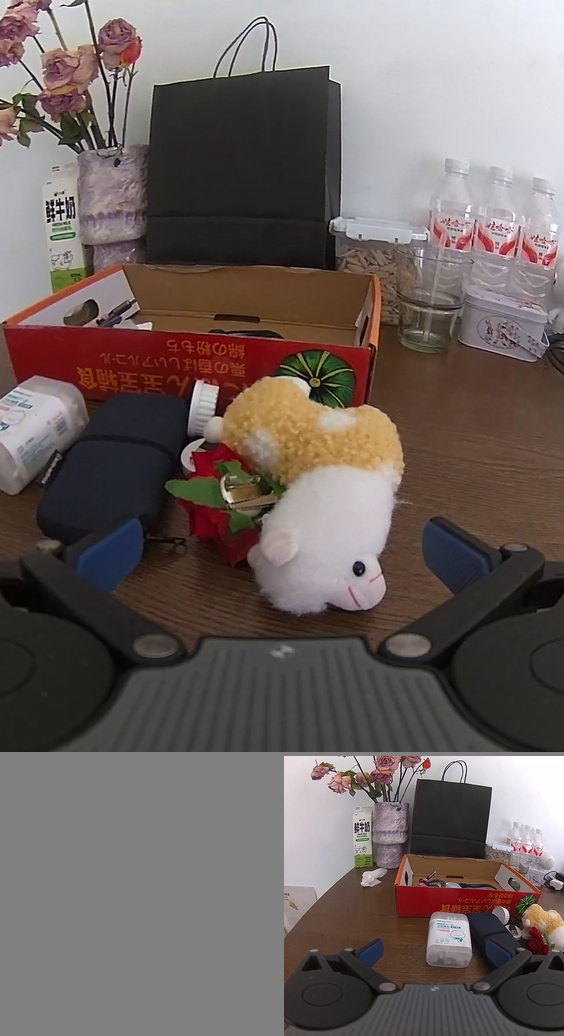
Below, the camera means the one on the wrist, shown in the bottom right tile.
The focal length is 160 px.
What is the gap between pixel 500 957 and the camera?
0.341 feet

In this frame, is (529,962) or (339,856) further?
(339,856)

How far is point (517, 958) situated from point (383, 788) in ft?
1.767

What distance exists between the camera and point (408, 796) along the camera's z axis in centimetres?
54.0

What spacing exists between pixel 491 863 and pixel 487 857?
4.3cm

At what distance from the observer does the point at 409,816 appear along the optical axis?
21.86 inches

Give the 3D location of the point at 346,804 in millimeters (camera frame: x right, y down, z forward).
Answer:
(-344, -399, 562)

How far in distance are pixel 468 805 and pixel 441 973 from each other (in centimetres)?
49.2

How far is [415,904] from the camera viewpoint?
0.308m

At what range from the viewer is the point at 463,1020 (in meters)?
0.039

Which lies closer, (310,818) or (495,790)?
(495,790)

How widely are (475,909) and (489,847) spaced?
0.305m

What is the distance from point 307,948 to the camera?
8.90 inches

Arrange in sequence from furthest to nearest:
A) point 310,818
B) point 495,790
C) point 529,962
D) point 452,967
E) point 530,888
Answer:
point 310,818 → point 495,790 → point 530,888 → point 452,967 → point 529,962

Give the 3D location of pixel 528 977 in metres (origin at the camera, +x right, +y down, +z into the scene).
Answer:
(0.047, 0.037, 0.055)

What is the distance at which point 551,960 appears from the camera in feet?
0.212

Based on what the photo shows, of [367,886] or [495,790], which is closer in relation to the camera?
[367,886]

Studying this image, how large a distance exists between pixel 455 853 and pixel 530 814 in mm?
415

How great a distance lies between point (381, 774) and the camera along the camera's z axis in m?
0.344

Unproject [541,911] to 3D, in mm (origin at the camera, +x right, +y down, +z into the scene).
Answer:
(233, 30, 257)

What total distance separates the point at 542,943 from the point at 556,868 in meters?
0.683

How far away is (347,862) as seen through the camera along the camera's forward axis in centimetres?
69.0

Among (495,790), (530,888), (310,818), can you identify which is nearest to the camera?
(530,888)
